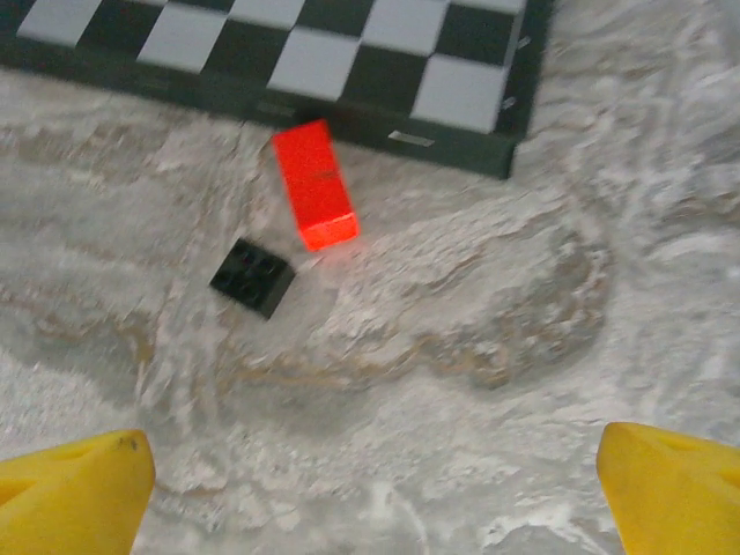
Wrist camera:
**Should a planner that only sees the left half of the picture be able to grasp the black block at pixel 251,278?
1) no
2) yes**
2

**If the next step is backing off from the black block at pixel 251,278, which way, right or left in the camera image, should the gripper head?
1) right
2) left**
1

